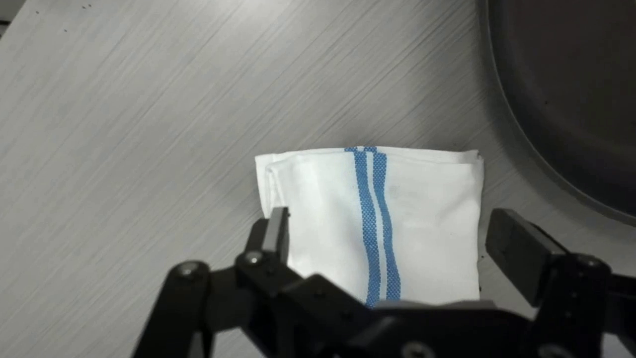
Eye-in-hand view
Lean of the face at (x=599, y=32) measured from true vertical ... 87 deg
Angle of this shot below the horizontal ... 72 deg
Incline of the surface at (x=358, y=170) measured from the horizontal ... 15 deg
